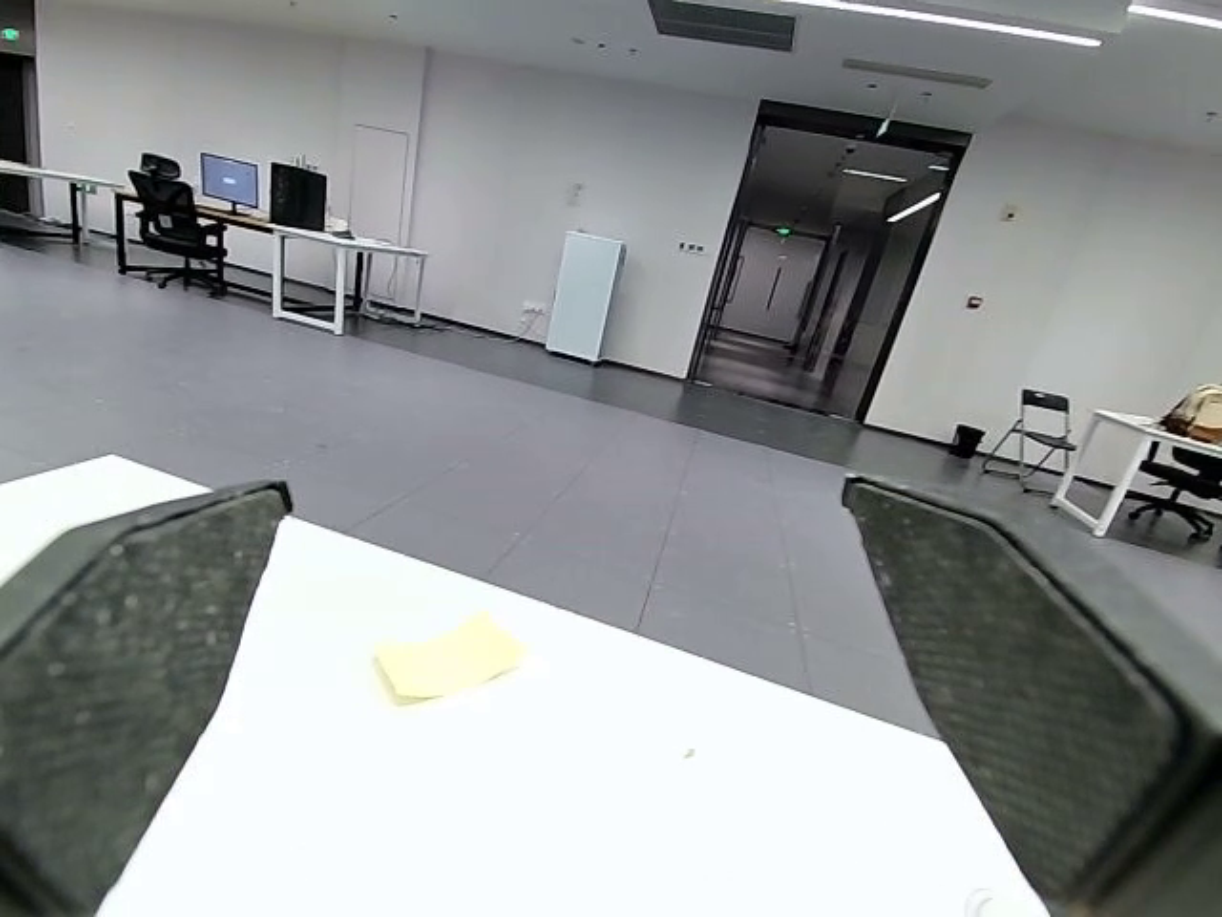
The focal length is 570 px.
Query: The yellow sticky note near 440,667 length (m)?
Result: roughly 0.090 m
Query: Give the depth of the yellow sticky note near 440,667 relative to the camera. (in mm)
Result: roughly 366 mm
